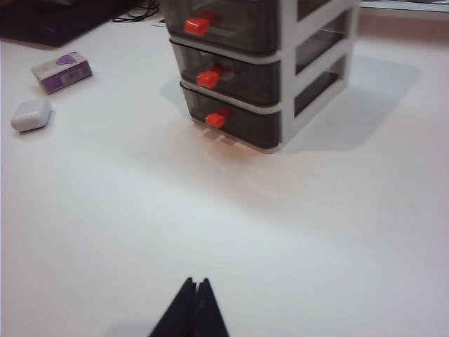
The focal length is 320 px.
Counting only the direction the gripper points, the drawer at pixel (251,83) is ahead of the jaw tips by 0.209 m.
Compared with the fingertips, the drawer at pixel (251,83) sits off to the side by 0.024 m right.
